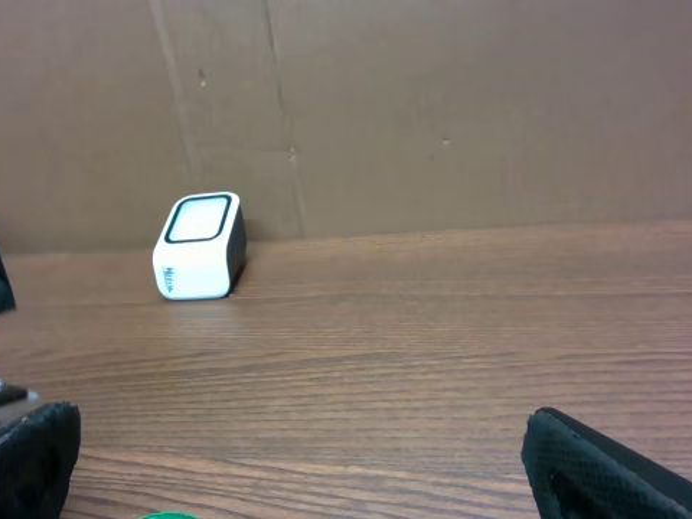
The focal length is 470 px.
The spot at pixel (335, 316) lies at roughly 46.4 cm from the camera.
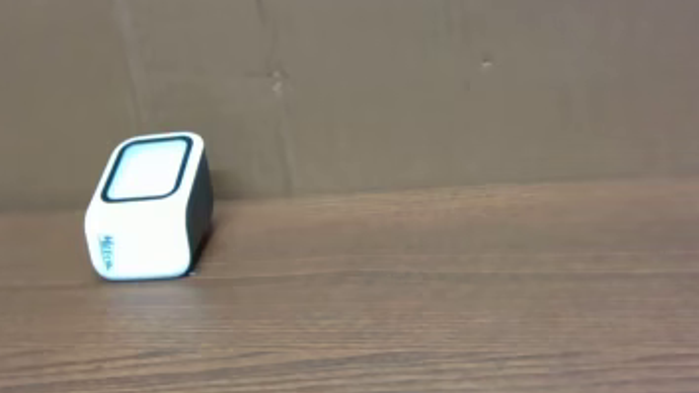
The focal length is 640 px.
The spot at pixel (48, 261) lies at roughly 57.4 cm from the camera.
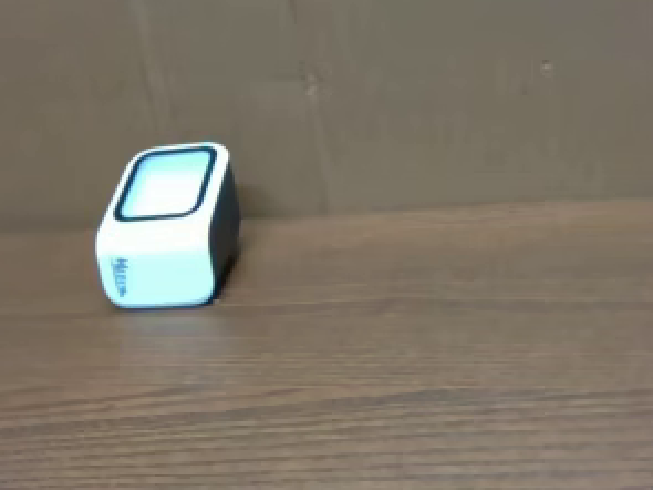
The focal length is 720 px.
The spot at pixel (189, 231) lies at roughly 51.4 cm from the camera.
